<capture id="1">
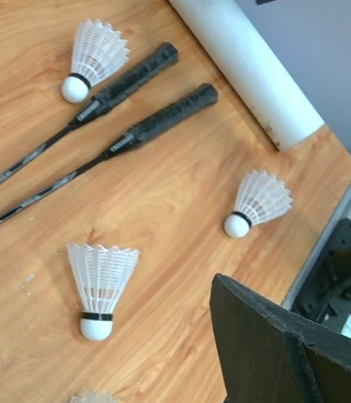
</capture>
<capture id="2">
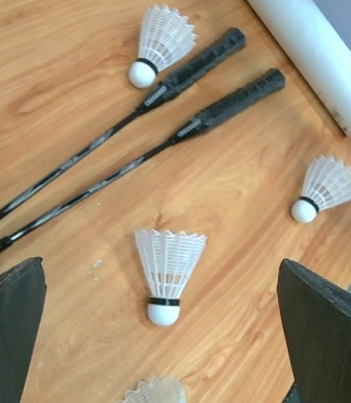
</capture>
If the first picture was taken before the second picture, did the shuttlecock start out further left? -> yes
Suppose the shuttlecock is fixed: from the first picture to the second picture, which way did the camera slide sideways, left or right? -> left
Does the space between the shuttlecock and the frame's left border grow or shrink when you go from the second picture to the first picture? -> shrink
